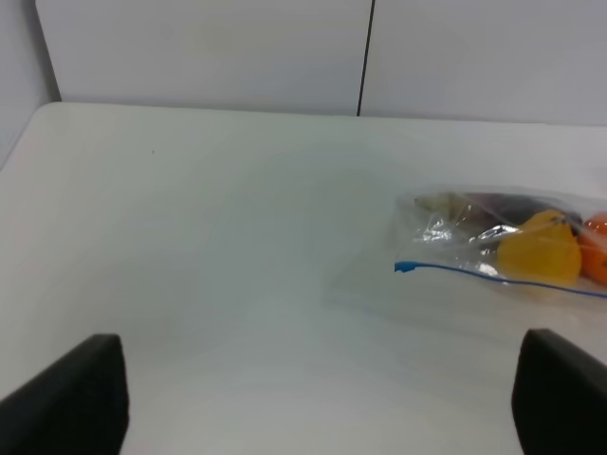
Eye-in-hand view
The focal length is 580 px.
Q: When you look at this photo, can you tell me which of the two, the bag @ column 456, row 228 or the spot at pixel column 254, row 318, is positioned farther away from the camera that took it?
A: I'd go with the bag @ column 456, row 228.
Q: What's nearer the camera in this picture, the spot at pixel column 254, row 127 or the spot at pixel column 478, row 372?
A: I'd say the spot at pixel column 478, row 372.
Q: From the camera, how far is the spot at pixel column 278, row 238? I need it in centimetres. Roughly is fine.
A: Estimated at 58 centimetres.
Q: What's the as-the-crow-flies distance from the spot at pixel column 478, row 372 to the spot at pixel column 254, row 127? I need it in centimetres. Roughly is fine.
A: ~41 centimetres
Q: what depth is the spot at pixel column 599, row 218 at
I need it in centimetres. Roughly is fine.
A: 58 centimetres or so.
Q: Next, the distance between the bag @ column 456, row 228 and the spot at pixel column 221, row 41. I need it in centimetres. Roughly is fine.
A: Best guess: 36 centimetres.
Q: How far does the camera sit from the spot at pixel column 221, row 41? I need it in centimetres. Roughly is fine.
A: Around 70 centimetres.
